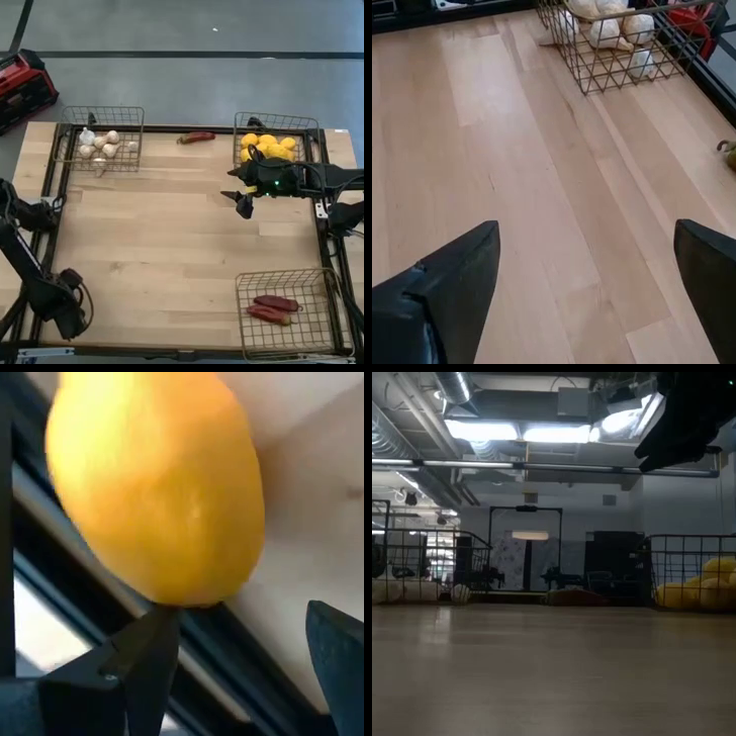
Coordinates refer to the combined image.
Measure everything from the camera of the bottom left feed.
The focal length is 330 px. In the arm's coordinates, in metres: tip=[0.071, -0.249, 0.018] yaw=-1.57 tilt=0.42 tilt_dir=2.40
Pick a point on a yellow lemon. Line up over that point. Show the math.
Yellow lemon: pixel (155, 483)
Spot straight below the gripper: (254, 546)
Gap right in the picture ≈ -0.021 m
Gap up in the picture ≈ 0.046 m
Picture right, in the arm's axes = (cos(yaw), sin(yaw)) = (cos(-1.57), sin(-1.57)) = (0.001, -1.000)
Picture up, in the arm's axes = (-sin(yaw), cos(yaw)) = (1.000, 0.001)
Move = gap right × picture right + gap up × picture up = -0.021 × (0.001, -1.000) + 0.046 × (1.000, 0.001) = (0.046, 0.021) m
Target = tip + move = (0.071, -0.249) + (0.046, 0.021) = (0.117, -0.228) m
Distance to move = √(0.046² + 0.021²) = 0.051 m
Lined up to begin with (within 0.02 m)? 0.051 ≥ 0.02, so no
